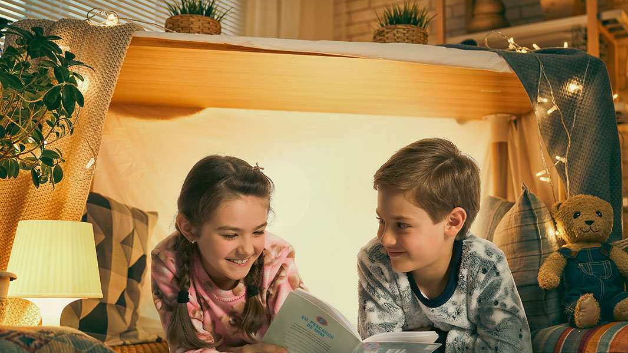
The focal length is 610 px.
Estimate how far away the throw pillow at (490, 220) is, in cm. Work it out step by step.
Edges: (499, 197), (482, 238)
True size ≈ 12.8 cm
Size in pixels = √((499 − 482)² + (238 − 197)²) = 44 px
Distance = focal length × true size ÷ size in pixels = 610 × 12.8 ÷ 44 = 177.5 cm
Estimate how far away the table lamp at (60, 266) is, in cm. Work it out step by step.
Edges: (54, 220), (54, 326)
True size ≈ 21.2 cm
Size in pixels = 326 − 220 = 106 px
Distance = focal length × true size ÷ size in pixels = 610 × 21.2 ÷ 106 = 122.0 cm
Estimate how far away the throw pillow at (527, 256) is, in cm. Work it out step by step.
Edges: (513, 205), (561, 321)
True size ≈ 28.0 cm
Size in pixels = √((561 − 513)² + (321 − 205)²) = 126 px
Distance = focal length × true size ÷ size in pixels = 610 × 28.0 ÷ 126 = 135.6 cm
